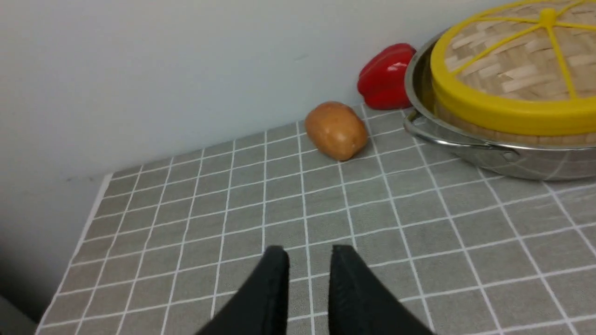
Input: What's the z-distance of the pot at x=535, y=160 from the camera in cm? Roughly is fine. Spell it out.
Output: thirty-six centimetres
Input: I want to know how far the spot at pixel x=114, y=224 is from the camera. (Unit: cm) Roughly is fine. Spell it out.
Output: fifty-three centimetres
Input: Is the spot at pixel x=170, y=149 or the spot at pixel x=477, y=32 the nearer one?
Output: the spot at pixel x=477, y=32
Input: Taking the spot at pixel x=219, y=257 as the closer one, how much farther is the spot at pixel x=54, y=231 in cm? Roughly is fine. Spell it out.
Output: twenty-six centimetres
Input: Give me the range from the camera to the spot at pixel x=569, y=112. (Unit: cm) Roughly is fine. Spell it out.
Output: thirty-four centimetres
